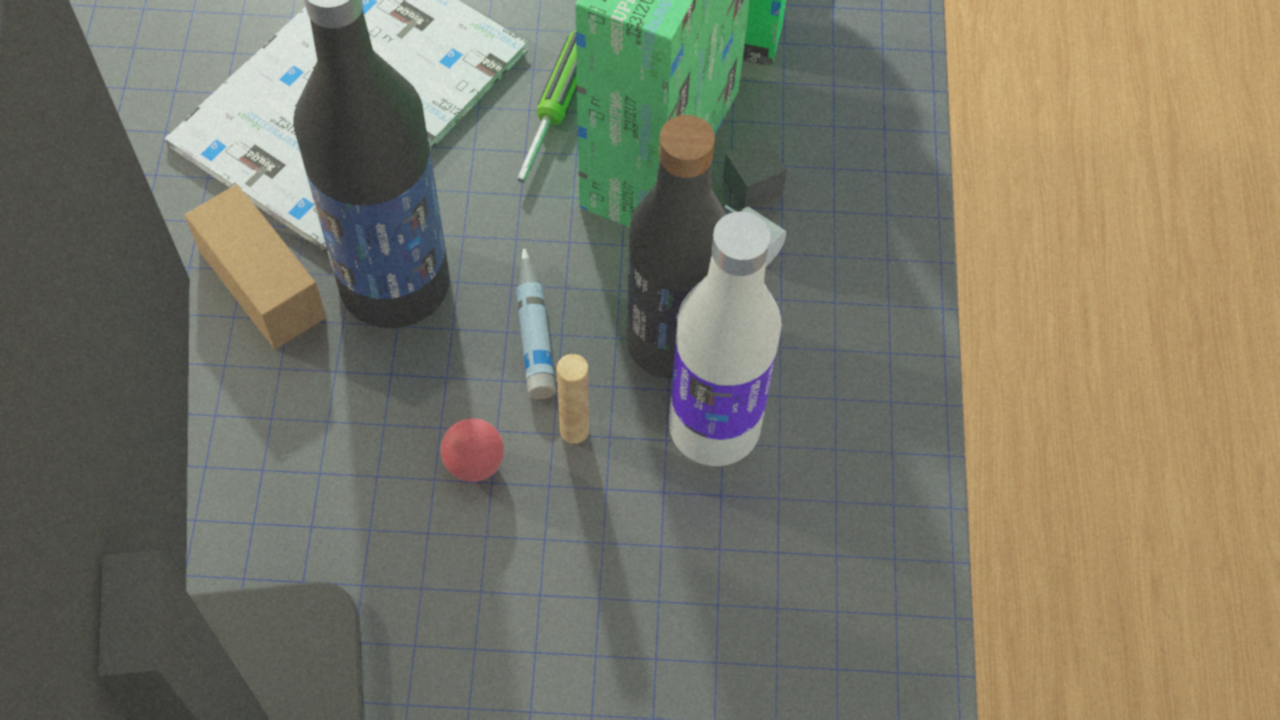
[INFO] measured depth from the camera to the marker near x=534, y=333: 1081 mm
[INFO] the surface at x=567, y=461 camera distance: 1058 mm
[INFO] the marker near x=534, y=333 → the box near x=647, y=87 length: 186 mm
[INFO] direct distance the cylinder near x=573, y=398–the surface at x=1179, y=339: 1160 mm
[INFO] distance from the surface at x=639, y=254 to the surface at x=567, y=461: 161 mm
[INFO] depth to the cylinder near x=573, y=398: 1005 mm
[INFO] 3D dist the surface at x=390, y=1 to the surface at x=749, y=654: 557 mm
